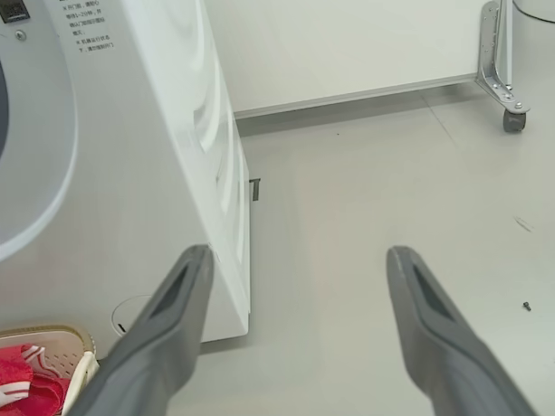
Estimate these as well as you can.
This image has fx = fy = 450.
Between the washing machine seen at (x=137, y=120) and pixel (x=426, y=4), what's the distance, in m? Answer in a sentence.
The distance from the washing machine seen at (x=137, y=120) to pixel (x=426, y=4) is 0.721 metres.
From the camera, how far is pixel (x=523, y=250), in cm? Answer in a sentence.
Measured from the camera, pixel (x=523, y=250) is 63.9 centimetres away.
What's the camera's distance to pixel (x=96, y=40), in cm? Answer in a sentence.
In camera coordinates, pixel (x=96, y=40) has a depth of 32.9 centimetres.
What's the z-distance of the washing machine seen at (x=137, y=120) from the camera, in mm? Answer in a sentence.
Measured from the camera, the washing machine seen at (x=137, y=120) is 370 millimetres away.
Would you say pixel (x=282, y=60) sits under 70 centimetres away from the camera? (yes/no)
No.
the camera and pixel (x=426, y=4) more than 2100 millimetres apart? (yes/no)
No.
